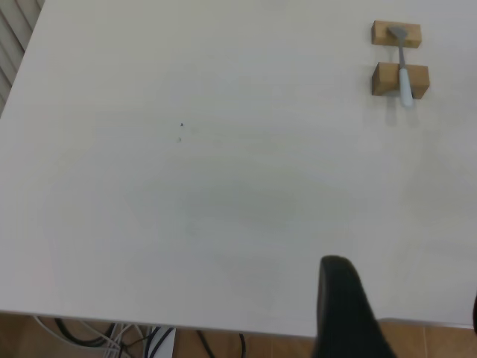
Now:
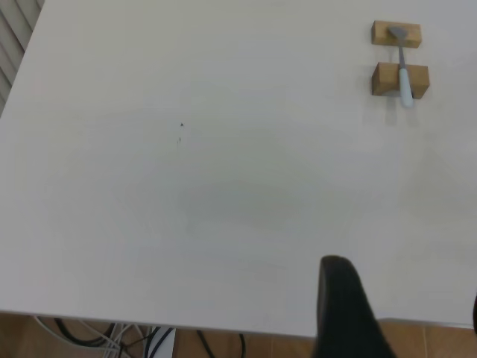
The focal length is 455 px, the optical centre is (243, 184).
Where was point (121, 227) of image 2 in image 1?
[120, 227]
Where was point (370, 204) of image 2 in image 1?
[369, 204]
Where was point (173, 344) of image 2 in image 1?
[173, 344]
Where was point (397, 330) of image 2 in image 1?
[397, 331]
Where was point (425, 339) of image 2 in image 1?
[425, 340]
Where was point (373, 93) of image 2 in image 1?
[373, 93]
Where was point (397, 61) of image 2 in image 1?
[397, 61]
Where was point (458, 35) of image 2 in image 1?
[458, 35]
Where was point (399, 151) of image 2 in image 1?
[399, 151]
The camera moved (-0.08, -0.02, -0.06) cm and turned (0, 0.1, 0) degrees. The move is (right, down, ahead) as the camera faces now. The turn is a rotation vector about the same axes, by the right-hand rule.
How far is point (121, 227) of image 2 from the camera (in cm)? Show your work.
In image 1: (120, 227)
Lens distortion: small
Corrected for the turn = (120, 227) rotated by (0, -0.1, 0) degrees = (119, 227)
Parallax in x = 119 − 121 = -2 px, too small to triangulate
Depth by eye ≈ 50.0 cm
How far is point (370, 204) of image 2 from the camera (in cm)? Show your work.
In image 1: (369, 204)
Lens distortion: small
Corrected for the turn = (369, 204) rotated by (0, -0.1, 0) degrees = (368, 204)
Parallax in x = 368 − 370 = -2 px, too small to triangulate
Depth by eye ≈ 52.1 cm
